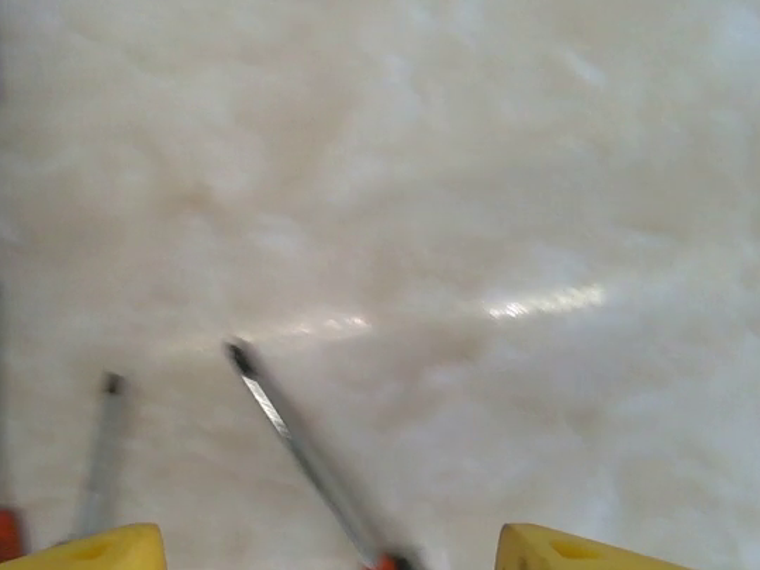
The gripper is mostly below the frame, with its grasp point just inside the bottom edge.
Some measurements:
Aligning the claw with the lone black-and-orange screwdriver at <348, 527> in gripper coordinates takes 0.8 centimetres to the right and 8.8 centimetres down.
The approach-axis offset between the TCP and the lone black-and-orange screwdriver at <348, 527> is 9.6 centimetres.
